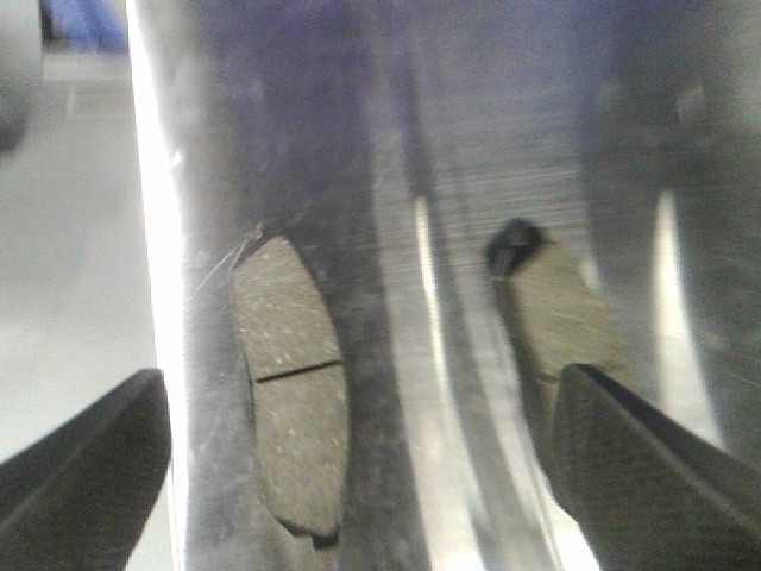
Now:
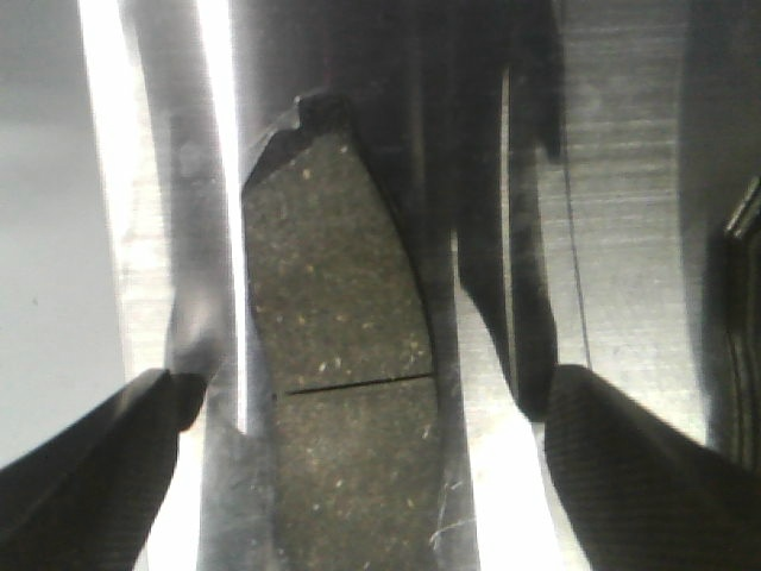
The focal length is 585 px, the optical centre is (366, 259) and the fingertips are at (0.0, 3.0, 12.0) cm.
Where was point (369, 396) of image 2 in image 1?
[306, 376]
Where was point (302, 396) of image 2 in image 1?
[268, 380]
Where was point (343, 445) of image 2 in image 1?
[293, 408]
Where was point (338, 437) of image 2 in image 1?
[290, 403]
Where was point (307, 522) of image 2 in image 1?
[274, 461]
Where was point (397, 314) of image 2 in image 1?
[319, 327]
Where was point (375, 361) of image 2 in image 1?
[309, 355]
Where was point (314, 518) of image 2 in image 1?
[278, 457]
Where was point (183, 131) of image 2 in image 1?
[197, 245]
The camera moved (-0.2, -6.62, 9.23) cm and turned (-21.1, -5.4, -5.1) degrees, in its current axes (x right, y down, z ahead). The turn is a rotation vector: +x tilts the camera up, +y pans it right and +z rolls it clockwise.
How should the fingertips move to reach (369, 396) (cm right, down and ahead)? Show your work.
In image 1: (306, 376)
Lens distortion: small
Without the rotation = (306, 376) rotated by (21.1, 5.4, 5.1) degrees = (362, 155)
Shift in y = 155 - 396 = -241 px
Pixels from centre = 155 - 259 = -104 px
Depth = (focal length × move down - pixels from centre × move ahead) / shift = (585 × (-6.62) - (-104) × 9.23) / (-241) = (-3872.7 - (-959.92)) / (-241) = -2912.78 / (-241) = 12.1 cm
Right of the camera = (x - centre x) × depth / focal length = (369 - 366) × 12.1 / 585 = 0.1 cm
Down from the camera = (y - centre y) × depth / focal length = (396 - 259) × 12.1 / 585 = 2.8 cm
Offset = (right, down, depth) - fingertips = (0.1, 2.8, 12.1) - (0.0, 3.0, 12.0) = (0.1, -0.2, 0.1) cm
Would the fingertips close on that exact spot? yes
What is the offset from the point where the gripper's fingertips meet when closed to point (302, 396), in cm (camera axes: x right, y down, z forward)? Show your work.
In image 1: (268, 380)
Lens distortion: small
Without the rotation = (268, 380) rotated by (21.1, 5.4, 5.1) degrees = (324, 155)
Shift in y = 155 - 396 = -241 px
Pixels from centre = 155 - 259 = -104 px
Depth = (focal length × move down - pixels from centre × move ahead) / shift = (585 × (-6.62) - (-104) × 9.23) / (-241) = (-3872.7 - (-959.92)) / (-241) = -2912.78 / (-241) = 12.1 cm
Right of the camera = (x - centre x) × depth / focal length = (302 - 366) × 12.1 / 585 = -1.3 cm
Down from the camera = (y - centre y) × depth / focal length = (396 - 259) × 12.1 / 585 = 2.8 cm
Offset = (right, down, depth) - fingertips = (-1.3, 2.8, 12.1) - (0.0, 3.0, 12.0) = (-1.3, -0.2, 0.1) cm
Would the fingertips close on that exact spot? yes
